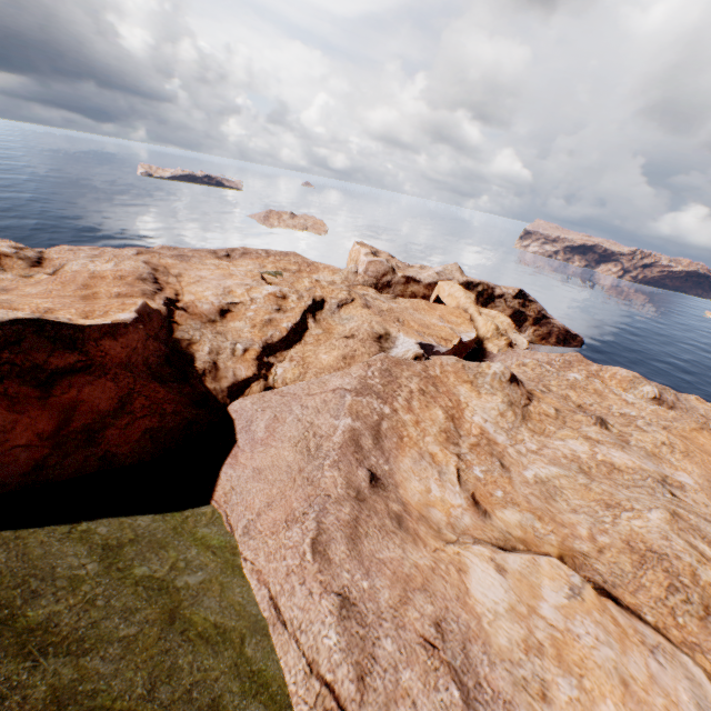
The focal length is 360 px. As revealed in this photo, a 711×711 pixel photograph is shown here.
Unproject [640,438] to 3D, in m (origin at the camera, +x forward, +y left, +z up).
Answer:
(29.06, -23.30, -6.77)

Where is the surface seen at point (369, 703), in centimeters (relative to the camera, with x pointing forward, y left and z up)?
(1111, -43, -1088)

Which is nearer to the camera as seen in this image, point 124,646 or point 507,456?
point 124,646

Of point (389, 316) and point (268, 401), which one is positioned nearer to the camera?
point (268, 401)

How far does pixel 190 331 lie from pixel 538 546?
2967 centimetres

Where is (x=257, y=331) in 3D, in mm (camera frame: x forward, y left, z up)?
(34188, 9455, 2297)

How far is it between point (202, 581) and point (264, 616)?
279 centimetres

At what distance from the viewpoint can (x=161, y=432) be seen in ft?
70.1

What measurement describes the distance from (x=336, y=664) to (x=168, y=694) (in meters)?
4.95

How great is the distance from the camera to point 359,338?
1369 inches

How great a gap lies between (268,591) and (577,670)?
11.9 meters

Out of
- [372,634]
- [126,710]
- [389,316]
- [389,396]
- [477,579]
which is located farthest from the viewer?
[389,316]

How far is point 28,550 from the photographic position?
39.1 ft

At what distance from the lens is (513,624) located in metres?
13.9

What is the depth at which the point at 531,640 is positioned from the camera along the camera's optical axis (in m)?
13.6

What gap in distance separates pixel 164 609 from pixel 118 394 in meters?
11.5

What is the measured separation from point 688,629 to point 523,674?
9116 mm

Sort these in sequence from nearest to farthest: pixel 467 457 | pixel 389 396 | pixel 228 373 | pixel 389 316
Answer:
1. pixel 467 457
2. pixel 389 396
3. pixel 228 373
4. pixel 389 316

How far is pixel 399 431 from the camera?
23.6 meters

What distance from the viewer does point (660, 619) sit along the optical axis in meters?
15.9

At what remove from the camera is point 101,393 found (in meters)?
18.4

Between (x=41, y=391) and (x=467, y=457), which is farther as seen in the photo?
(x=467, y=457)

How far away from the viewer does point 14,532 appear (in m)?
12.4
